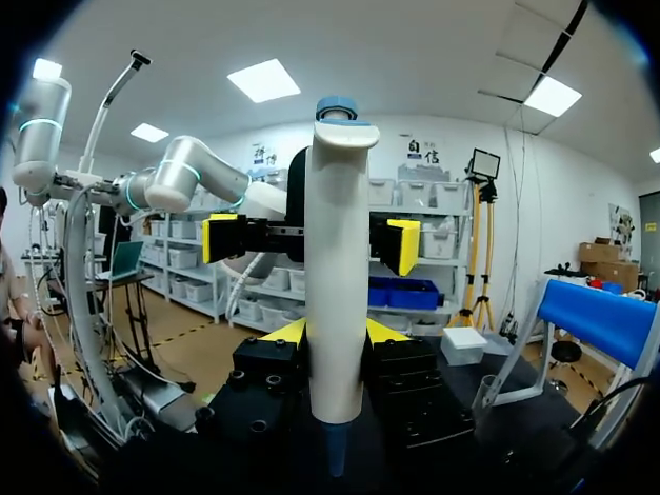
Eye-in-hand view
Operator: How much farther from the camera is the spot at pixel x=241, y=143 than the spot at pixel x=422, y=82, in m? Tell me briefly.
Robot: 1.26 m, approximately.
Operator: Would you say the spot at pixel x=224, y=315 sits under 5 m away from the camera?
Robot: Yes.
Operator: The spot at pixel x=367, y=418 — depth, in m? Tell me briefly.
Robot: Around 0.31 m.
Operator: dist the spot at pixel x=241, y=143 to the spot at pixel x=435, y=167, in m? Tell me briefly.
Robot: Approximately 2.65 m.
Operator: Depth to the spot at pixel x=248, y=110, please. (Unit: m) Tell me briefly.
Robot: Its depth is about 2.29 m.
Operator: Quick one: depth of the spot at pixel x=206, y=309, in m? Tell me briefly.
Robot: Approximately 2.40 m.
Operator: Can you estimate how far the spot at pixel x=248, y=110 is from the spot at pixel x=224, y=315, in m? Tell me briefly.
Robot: Approximately 2.65 m.
